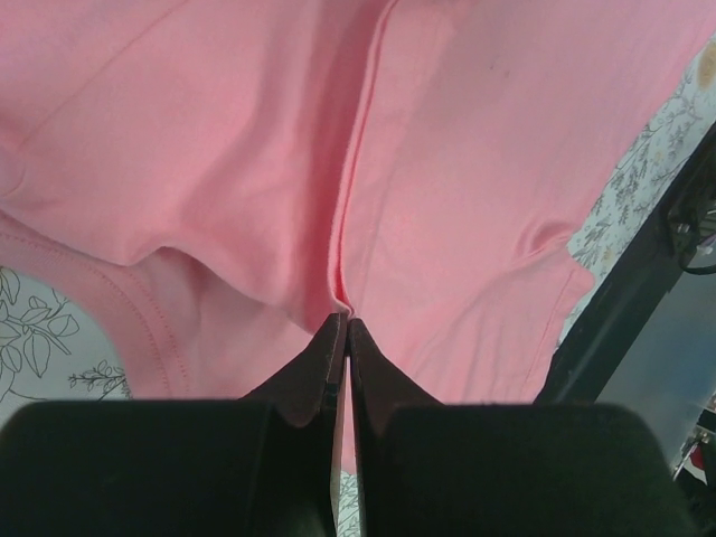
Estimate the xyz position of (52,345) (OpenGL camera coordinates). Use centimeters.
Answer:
(-11.1, -2.7, -16.2)

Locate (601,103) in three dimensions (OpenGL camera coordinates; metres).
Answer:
(0.179, 0.120, -0.308)

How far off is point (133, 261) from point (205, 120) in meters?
0.058

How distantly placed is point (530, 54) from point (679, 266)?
357 millimetres

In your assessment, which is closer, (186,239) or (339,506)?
(339,506)

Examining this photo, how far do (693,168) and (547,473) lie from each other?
1.698ft

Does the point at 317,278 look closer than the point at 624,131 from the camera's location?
Yes

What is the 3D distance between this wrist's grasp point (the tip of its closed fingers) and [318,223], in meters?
0.057

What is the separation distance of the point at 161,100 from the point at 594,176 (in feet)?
0.999

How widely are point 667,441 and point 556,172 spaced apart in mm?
566

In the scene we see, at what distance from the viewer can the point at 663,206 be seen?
0.414m

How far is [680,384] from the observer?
59.5 cm

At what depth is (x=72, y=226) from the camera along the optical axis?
146mm

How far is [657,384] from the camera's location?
54.2 cm

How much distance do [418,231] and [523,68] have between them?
116 mm

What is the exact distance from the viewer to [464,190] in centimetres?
25.7

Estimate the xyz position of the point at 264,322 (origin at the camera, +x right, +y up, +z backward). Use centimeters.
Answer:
(-4.0, -2.4, -20.7)

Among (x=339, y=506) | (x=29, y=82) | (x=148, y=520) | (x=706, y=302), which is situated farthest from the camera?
(x=706, y=302)

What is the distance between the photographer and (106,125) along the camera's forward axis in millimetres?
146

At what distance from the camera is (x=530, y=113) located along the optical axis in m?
0.271

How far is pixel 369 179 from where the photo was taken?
204mm

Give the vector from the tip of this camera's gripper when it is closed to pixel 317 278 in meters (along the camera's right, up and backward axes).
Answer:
(-0.012, 0.016, -0.035)

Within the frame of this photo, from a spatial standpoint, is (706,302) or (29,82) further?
(706,302)

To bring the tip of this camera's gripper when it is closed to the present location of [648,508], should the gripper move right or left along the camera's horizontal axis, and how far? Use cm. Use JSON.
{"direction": "right", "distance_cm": 2.1}

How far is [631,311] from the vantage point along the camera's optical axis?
0.437 meters

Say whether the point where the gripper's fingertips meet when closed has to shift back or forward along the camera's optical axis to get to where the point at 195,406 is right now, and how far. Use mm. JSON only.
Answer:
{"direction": "back", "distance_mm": 116}

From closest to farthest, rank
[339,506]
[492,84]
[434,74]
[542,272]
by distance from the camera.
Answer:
[339,506] < [434,74] < [492,84] < [542,272]
